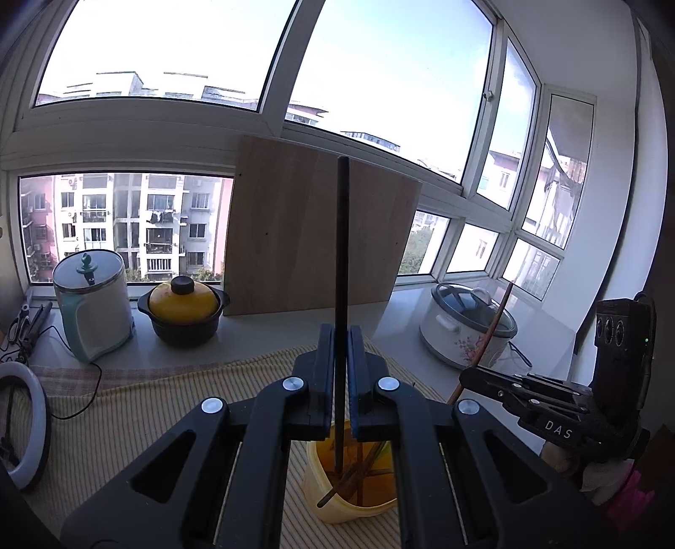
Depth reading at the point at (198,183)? Approximately 520 millimetres.
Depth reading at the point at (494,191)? Approximately 1278 millimetres.
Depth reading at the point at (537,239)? Approximately 1394 millimetres.
